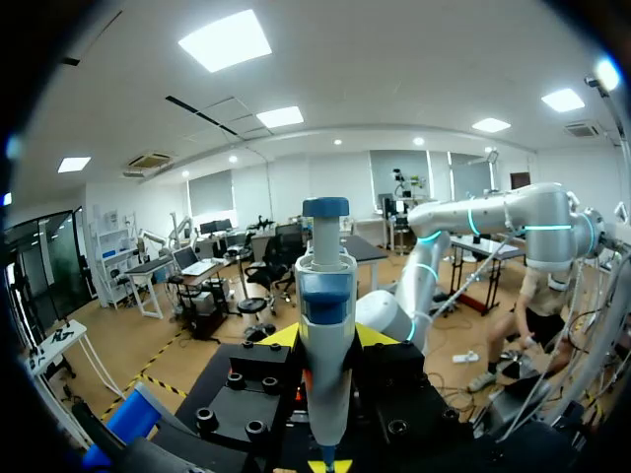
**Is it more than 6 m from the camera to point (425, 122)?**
No.

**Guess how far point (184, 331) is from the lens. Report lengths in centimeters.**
Estimated at 198.8 cm.

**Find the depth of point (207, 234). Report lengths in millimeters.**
5311 mm or so.

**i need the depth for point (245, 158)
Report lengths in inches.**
167.8 in from the camera.

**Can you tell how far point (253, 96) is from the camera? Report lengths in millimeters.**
Its depth is about 1860 mm.

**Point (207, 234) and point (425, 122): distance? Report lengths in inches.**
~234.9 in

